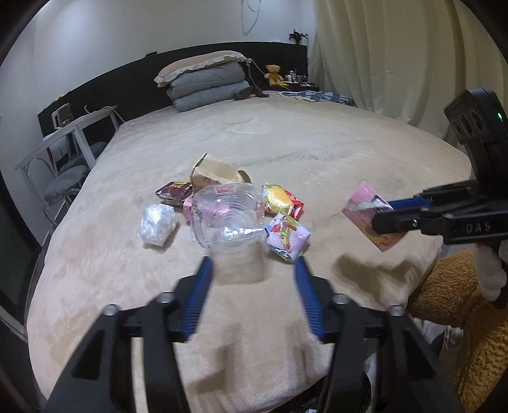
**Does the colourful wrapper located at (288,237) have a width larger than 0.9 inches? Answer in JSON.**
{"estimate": true}

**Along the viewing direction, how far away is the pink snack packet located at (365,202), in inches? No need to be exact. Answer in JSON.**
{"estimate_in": 6}

